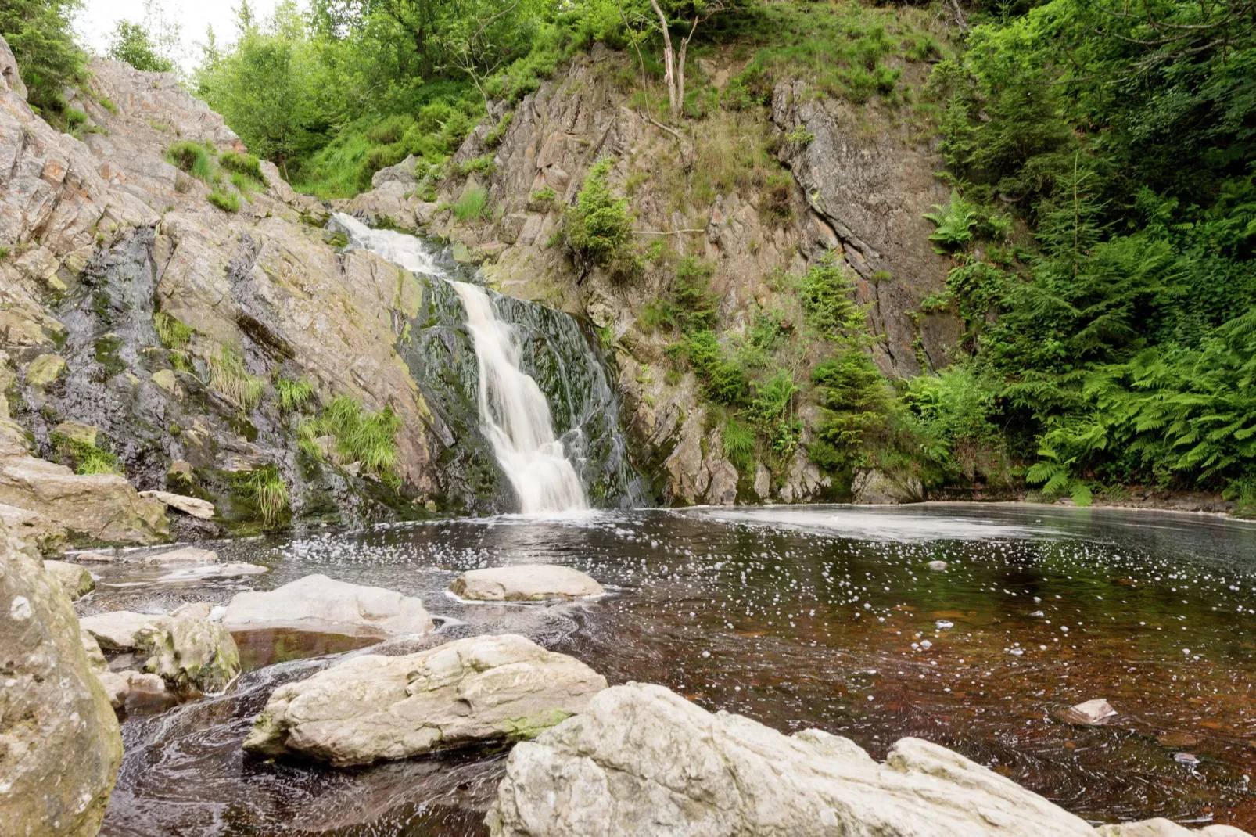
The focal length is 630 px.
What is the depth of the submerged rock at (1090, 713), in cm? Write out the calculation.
Endpoints: (1055, 714), (1117, 713)
True size ≈ 39.2 cm
Size in the image = √((1117 - 1055)² + (714 - 713)²) = 62 px
Depth = focal length · true size / size in the image = 630 · 39.2 / 62 = 398.3 cm
